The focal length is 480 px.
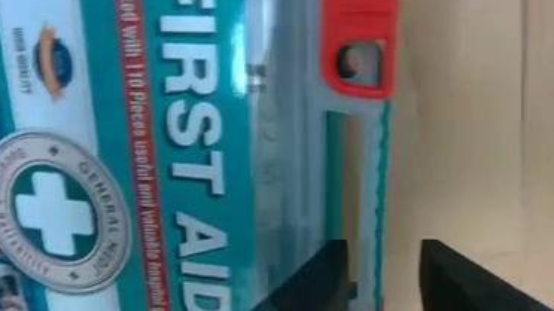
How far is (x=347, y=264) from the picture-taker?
0.326ft

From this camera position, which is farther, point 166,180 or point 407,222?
point 407,222

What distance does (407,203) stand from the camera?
0.14 metres

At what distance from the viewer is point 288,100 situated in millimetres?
99

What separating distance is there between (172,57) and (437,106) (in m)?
0.07

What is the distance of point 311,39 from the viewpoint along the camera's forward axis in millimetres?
96

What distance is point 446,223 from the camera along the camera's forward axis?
13.7 cm

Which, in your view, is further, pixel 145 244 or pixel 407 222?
pixel 407 222

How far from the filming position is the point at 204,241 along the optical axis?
0.11 meters

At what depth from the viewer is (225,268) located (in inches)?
4.26

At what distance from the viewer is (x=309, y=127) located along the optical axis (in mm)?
100

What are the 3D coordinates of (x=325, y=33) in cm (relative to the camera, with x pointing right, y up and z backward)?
(1.0, 2.4, -9.5)

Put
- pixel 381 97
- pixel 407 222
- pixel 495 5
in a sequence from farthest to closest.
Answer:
pixel 407 222 → pixel 495 5 → pixel 381 97

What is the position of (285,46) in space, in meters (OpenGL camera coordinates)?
(0.002, 0.021, -0.097)

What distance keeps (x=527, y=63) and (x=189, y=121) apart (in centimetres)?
8.6

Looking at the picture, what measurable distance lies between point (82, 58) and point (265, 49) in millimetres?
40

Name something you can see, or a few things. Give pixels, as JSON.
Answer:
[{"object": "green-red clear packet", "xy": [131, 130]}]
